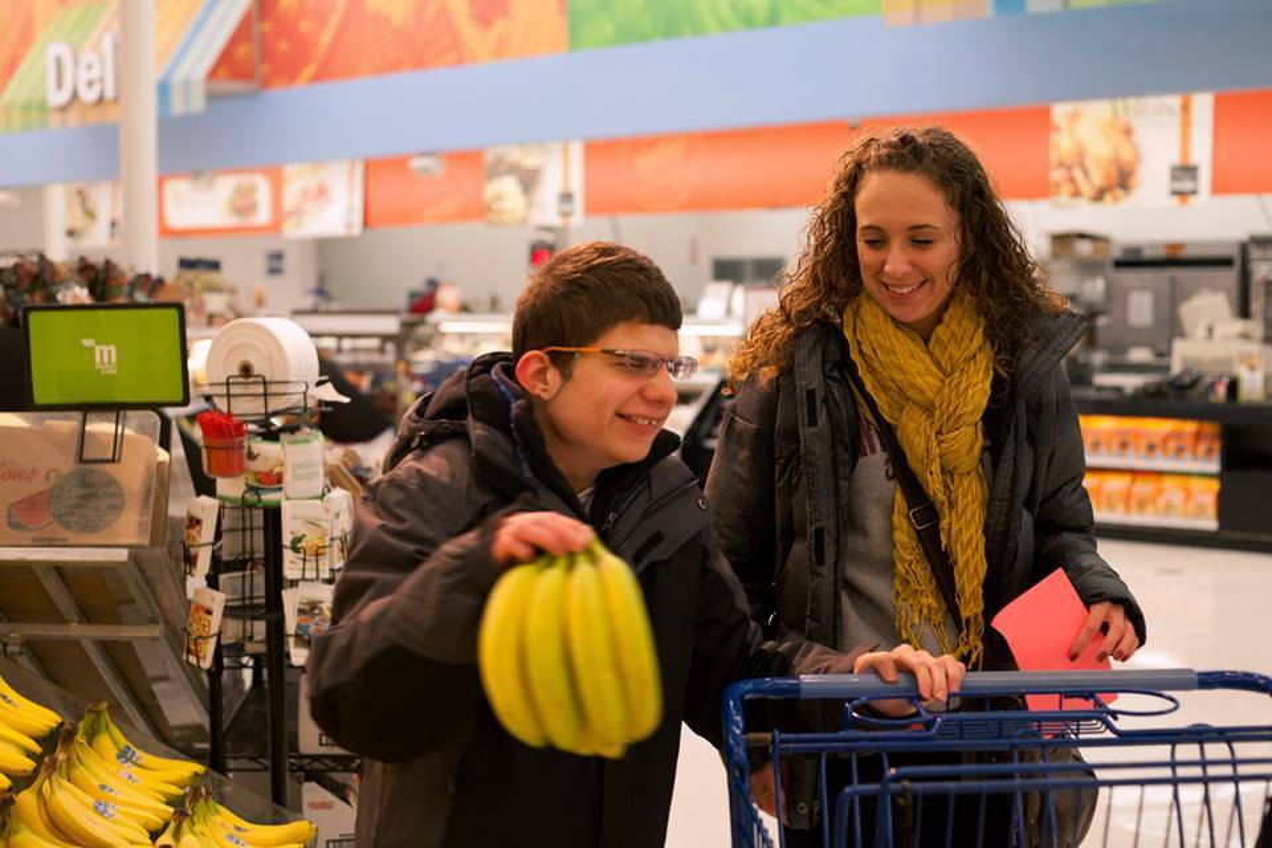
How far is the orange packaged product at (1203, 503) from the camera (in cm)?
903.9
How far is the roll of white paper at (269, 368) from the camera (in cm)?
315.0
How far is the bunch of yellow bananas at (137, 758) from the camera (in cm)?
286.1
